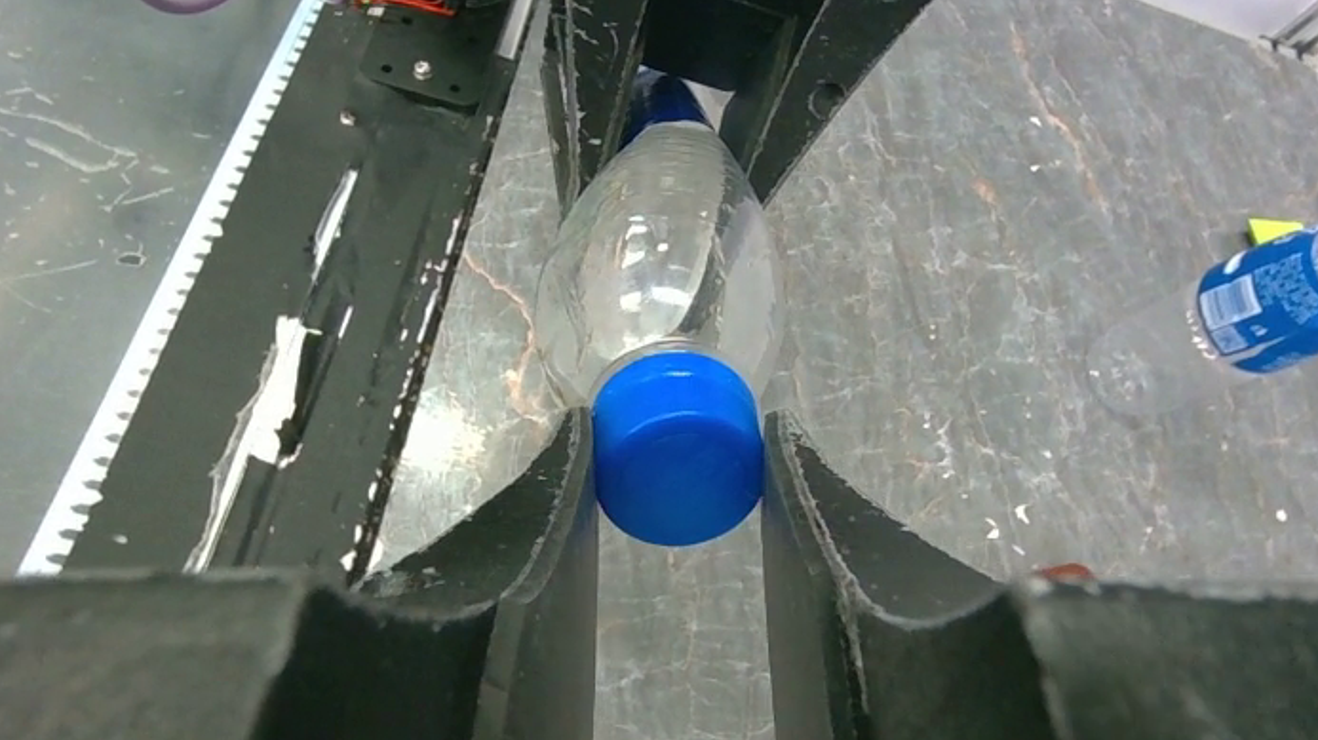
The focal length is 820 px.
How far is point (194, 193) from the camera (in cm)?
42.3
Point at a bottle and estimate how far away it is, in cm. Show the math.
Pixel: (1301, 293)
Edge pixels: (1262, 246), (1306, 357)
Span in the image = √((1306 − 1262)² + (357 − 246)²) = 119 px
Physical span ≈ 6.1 cm
Distance = focal length × physical span / span in the image = 820 × 6.1 / 119 = 42.0 cm
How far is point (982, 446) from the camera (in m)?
0.496
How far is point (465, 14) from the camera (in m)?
0.511
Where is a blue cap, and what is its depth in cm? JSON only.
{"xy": [679, 455], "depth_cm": 11.7}
